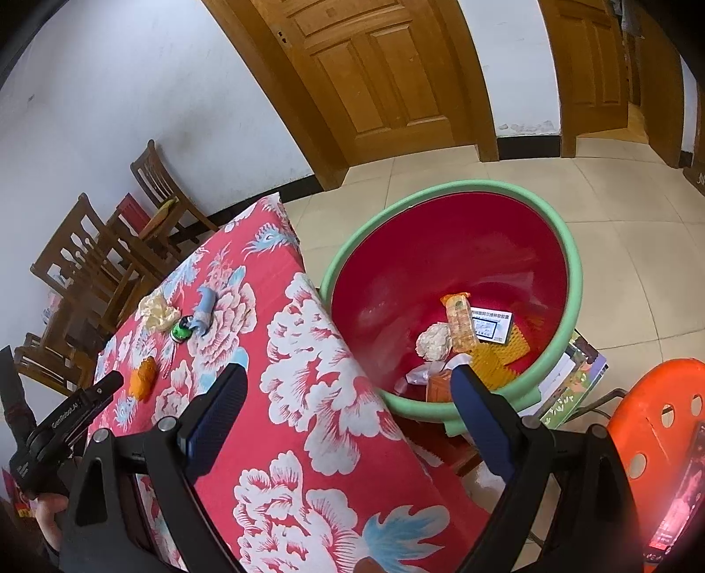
Q: What's the z-distance of the red basin at (568, 251) from the camera (inches)?
A: 6.2 in
Q: How far from the camera would you say the small box at (491, 326) is (inches)?
A: 14.8 in
Q: How far back from the lens is the paper wad at (434, 341) (inches)?
A: 16.0 in
Q: How long would a straight line from the red basin at (568, 251) to the paper wad at (434, 341) be (inches)?
A: 10.8 in
Q: From the small box at (491, 326), how far is the snack packet at (461, 324) (inches)?
A: 2.0 in
Q: Range to the snack packet at (461, 324) (inches)?
A: 15.5 in
Q: Looking at this photo, what's the depth of the spot at pixel (215, 292) (inches)?
A: 12.2 in
